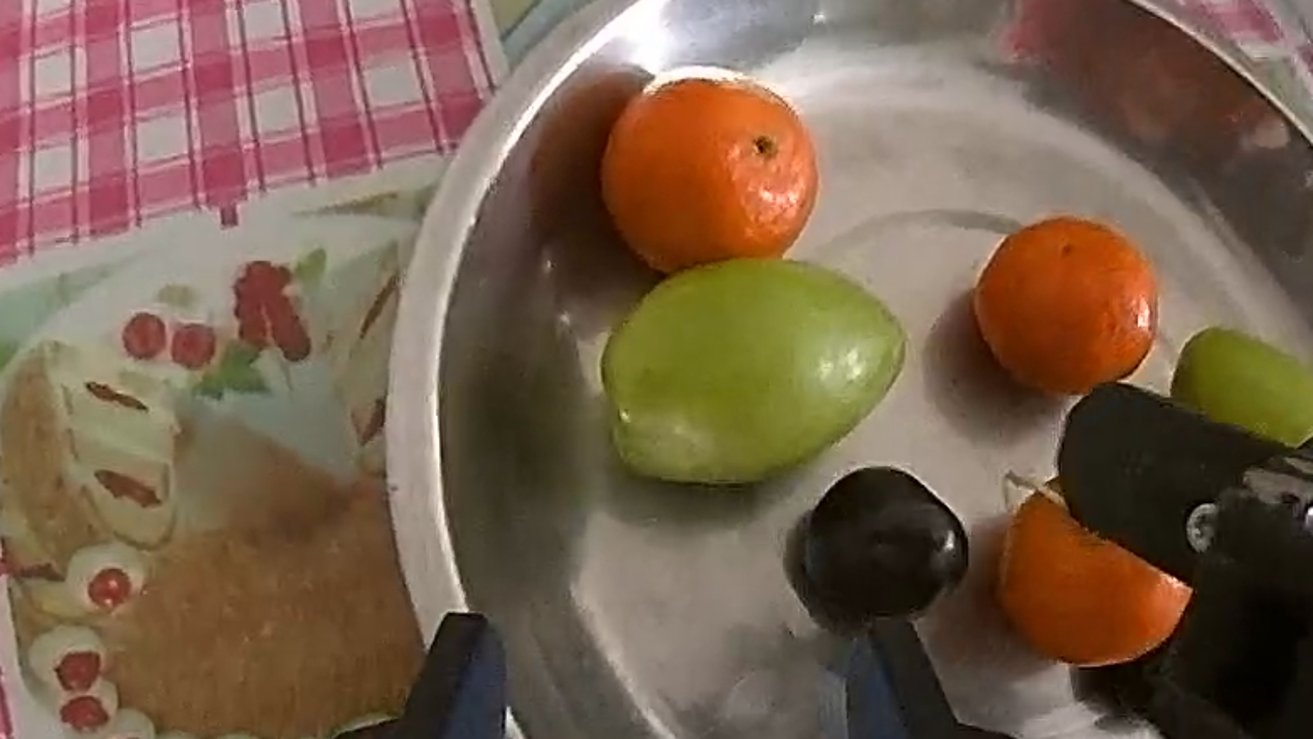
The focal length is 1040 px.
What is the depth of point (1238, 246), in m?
0.226
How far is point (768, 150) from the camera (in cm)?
18.0
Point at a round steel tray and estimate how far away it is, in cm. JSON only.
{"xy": [987, 27], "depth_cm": 22.4}
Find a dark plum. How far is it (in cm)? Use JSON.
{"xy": [881, 544], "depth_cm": 16.8}
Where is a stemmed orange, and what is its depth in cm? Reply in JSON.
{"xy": [1088, 583], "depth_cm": 16.1}
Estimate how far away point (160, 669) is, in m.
0.160
